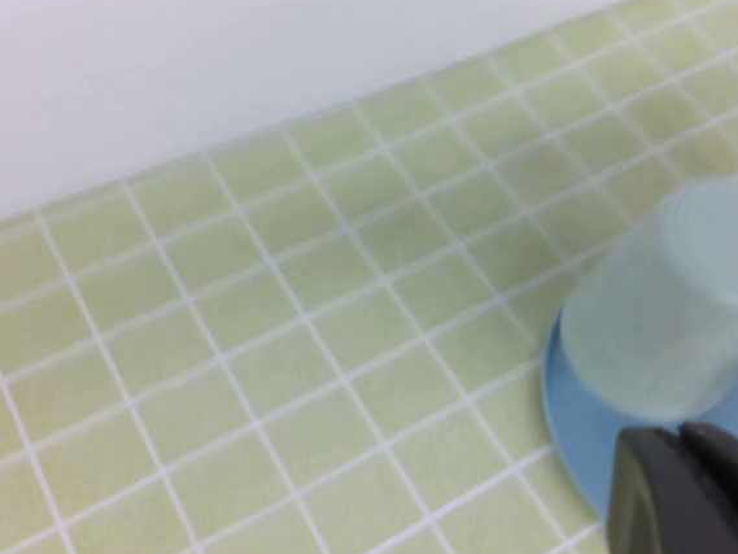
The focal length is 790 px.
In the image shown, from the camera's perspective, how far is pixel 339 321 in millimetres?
444

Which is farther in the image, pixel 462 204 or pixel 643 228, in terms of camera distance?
pixel 462 204

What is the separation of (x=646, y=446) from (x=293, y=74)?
419mm

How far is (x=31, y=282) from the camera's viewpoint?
467 millimetres

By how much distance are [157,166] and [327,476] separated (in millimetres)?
226

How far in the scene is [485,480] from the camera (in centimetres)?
38.9

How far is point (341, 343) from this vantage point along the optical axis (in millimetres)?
436

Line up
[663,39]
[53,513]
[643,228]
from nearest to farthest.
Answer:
1. [643,228]
2. [53,513]
3. [663,39]

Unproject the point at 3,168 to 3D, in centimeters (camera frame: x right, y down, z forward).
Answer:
(-20.1, -6.0, 44.0)

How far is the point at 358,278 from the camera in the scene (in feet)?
1.506

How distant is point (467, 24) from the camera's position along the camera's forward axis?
529mm

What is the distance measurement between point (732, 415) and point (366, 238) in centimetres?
22.2

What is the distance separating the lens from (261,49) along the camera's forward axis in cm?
45.9

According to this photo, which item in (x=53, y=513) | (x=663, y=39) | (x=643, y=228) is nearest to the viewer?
(x=643, y=228)

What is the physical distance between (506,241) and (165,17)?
0.744 ft

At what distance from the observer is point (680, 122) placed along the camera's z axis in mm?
528

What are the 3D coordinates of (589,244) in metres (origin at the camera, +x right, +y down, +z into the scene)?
(0.132, -0.019, 0.471)

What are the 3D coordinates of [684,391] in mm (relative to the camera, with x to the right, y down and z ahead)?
(123, 45, 308)

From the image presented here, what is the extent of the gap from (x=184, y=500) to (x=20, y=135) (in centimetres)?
21.2

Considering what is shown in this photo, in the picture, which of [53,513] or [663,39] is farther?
[663,39]

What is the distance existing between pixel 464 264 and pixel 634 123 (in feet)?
0.542

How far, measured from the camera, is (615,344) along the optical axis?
31.4 cm
